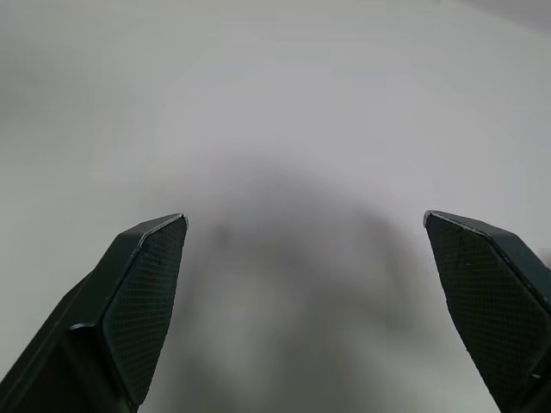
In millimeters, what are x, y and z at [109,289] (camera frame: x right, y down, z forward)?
(-29, 15, 60)

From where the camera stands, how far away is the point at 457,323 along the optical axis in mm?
81

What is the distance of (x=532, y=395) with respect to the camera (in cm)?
6.1

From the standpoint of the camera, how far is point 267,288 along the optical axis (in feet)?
0.378

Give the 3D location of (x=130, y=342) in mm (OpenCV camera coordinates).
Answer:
(-27, 26, 65)

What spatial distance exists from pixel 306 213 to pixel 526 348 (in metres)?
0.085

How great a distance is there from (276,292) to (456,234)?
58 millimetres

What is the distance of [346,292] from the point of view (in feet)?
0.379

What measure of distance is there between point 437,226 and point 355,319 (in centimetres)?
3.9

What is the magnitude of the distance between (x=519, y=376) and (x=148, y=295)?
73mm

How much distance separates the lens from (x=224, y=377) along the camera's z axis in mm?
96

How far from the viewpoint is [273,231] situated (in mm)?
130

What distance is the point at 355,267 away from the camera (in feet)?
0.399

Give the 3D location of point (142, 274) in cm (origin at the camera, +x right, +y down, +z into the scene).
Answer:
(-2.6, 1.4, 7.0)

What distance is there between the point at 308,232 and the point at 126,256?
7.7cm

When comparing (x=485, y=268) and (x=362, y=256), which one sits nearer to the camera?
(x=485, y=268)

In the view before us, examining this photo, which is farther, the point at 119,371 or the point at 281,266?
the point at 281,266

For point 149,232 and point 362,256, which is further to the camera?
point 362,256

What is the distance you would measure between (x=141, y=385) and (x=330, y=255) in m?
0.076

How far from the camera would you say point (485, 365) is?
70 mm

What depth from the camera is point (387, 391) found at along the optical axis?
3.55 inches
